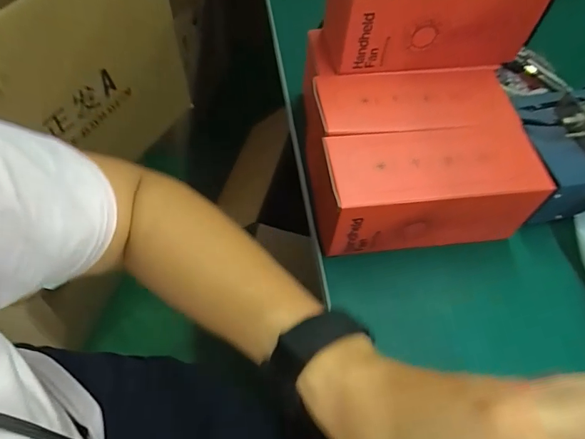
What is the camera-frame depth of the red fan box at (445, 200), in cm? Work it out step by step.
Opposite edges: (313, 200), (551, 177)
True span across the view ≈ 21.4 cm
Span in the image = sqrt((551 - 313)^2 + (200 - 177)^2) = 239 px
Focal length ≈ 440 px
Depth = focal length * true span / span in the image = 440 * 21.4 / 239 = 39.4 cm
